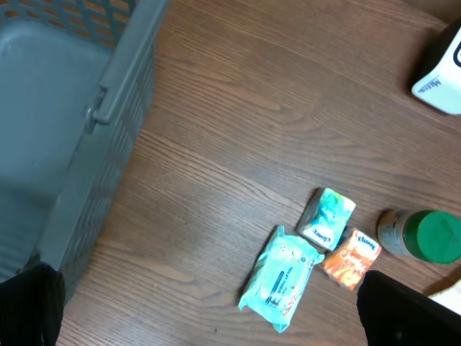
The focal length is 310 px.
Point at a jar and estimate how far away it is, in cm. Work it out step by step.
Position in the image: (422, 234)
Edge pixels: (419, 258), (425, 211)
Size in the image = sqrt((425 - 419)**2 + (258 - 211)**2) = 47 px
True size ~ 6.0 cm
Depth = focal length * true size / size in the image = 310 * 6.0 / 47 = 39.6 cm
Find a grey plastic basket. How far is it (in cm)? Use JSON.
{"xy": [27, 71], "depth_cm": 42.4}
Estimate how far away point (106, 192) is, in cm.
35.4
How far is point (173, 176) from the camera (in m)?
0.45
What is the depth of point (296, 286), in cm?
42.1
